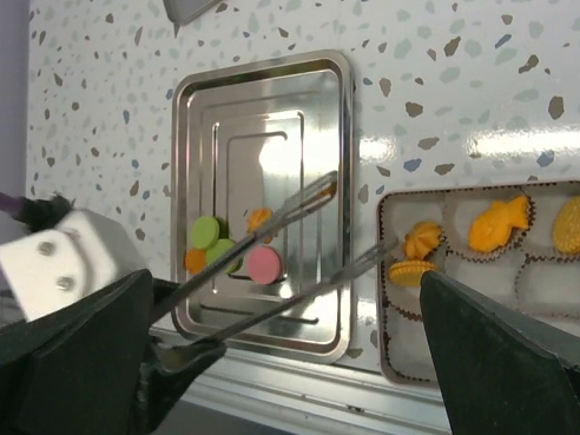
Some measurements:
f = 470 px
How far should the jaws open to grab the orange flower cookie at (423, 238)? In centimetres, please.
approx. 3.1 cm

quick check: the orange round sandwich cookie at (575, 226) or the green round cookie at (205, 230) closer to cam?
the orange round sandwich cookie

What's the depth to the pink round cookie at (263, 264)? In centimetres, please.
approx. 55.4 cm

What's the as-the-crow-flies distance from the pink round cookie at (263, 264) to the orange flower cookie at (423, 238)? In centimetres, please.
approx. 20.0 cm

